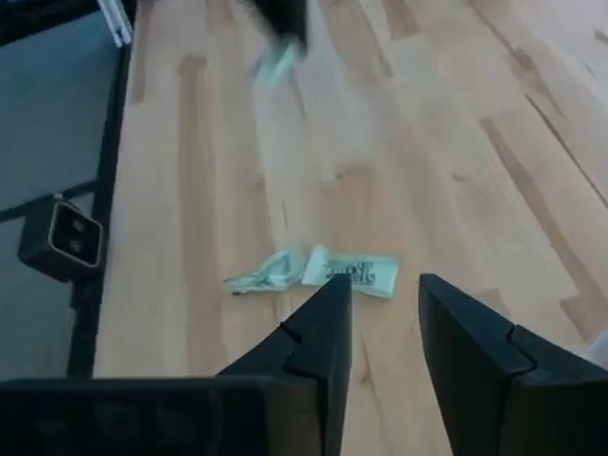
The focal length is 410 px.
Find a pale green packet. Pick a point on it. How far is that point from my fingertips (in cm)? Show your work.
Where the fingertips would meet: at (394, 296), depth ≈ 10.9 cm
Pale green packet: at (373, 271), depth ≈ 27.2 cm
Ahead = object depth − fingertip depth = 27.2 − 10.9 = 16.3 cm
Right of the fingertips ≈ 0.2 cm
Down from the fingertips ≈ 1.1 cm
Straight-line distance = √(ahead² + right² + down²) = √(16.3² + 0.2² + 1.1²) = 16.3 cm
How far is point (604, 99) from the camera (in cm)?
31.0
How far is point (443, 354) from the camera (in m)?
0.087
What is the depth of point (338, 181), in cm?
32.1
